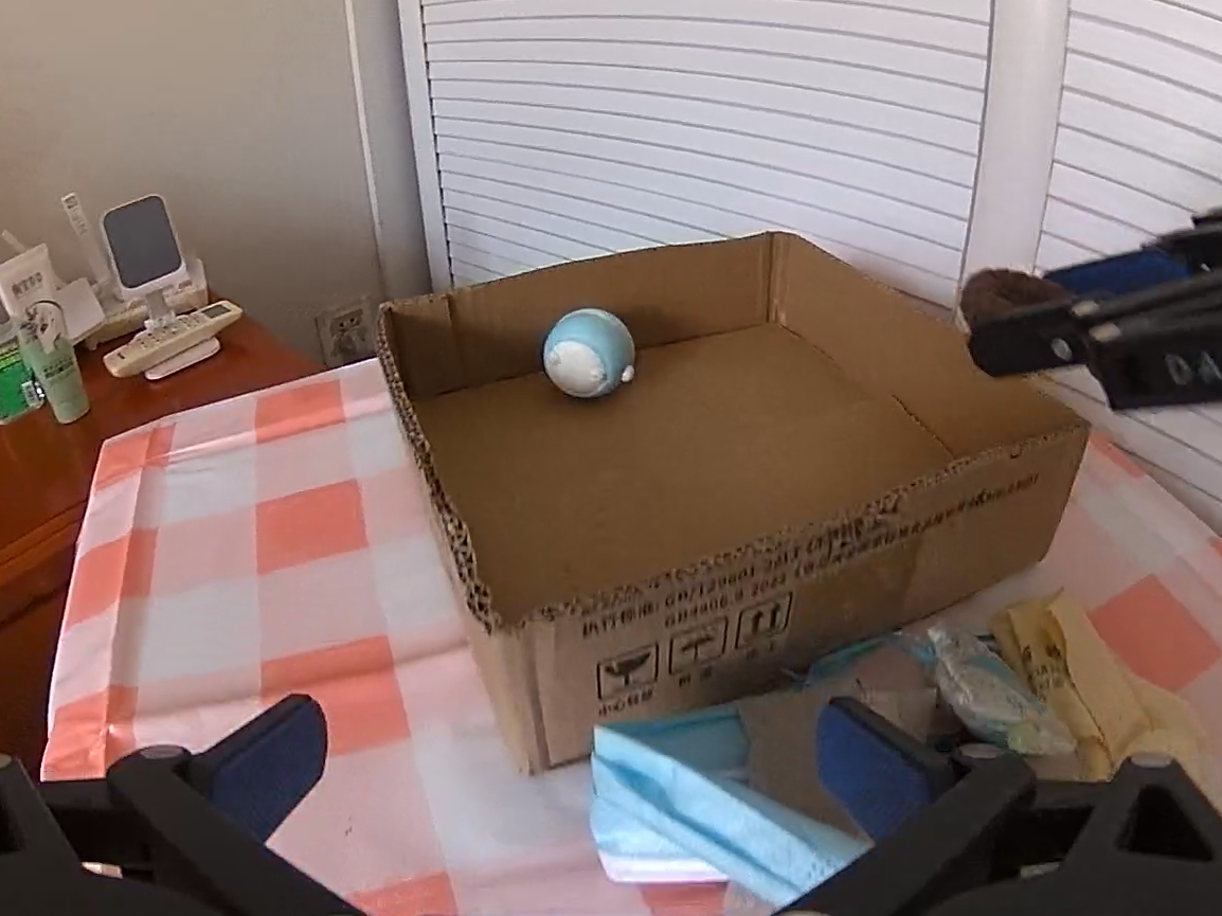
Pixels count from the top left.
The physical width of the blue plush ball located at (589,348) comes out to 4.7 cm.
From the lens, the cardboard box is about 35.7 cm away.
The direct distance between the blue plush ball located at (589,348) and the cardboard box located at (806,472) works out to 12.6 cm.
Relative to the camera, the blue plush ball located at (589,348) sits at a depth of 39.7 cm.
